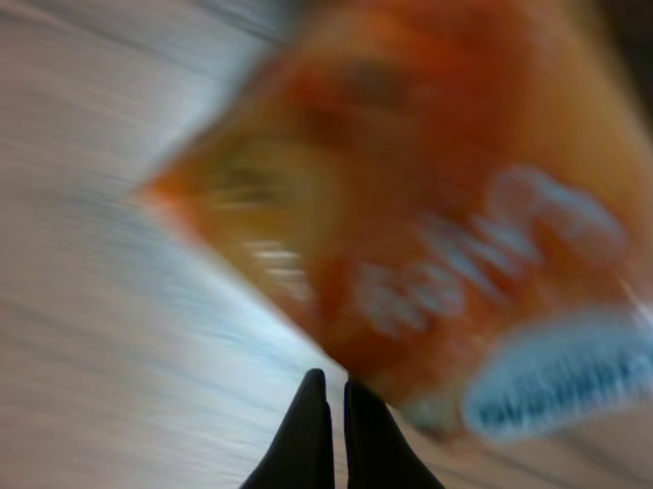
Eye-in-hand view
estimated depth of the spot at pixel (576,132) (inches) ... 3
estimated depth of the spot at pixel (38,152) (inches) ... 3
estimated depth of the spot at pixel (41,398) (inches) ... 5
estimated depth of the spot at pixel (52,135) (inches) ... 3
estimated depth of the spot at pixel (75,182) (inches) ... 4
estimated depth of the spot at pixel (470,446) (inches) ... 5
